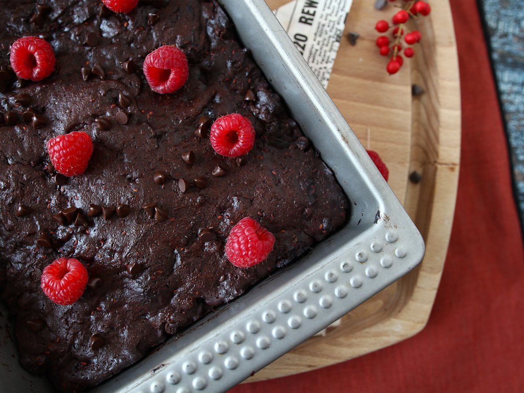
[request] how wide the red raspberry located at (248,243) is? Roughly is fine.
[reply] 20 mm
[request] So how far away from us is the red raspberry located at (248,243) in this picture? Roughly is fine.
[reply] 254 mm
